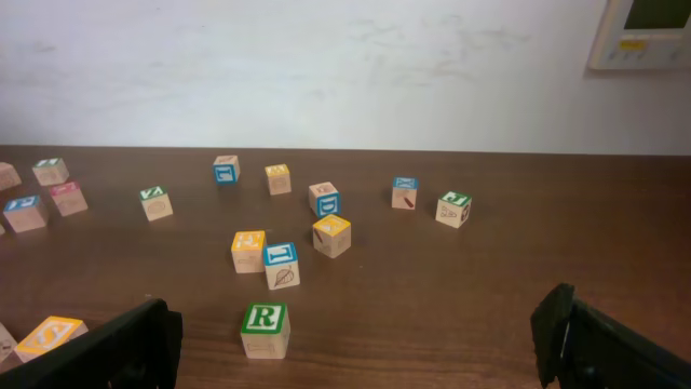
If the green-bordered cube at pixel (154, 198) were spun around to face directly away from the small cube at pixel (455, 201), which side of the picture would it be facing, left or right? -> left
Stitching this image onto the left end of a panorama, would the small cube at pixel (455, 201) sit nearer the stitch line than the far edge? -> yes
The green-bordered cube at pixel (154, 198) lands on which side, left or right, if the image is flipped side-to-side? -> right
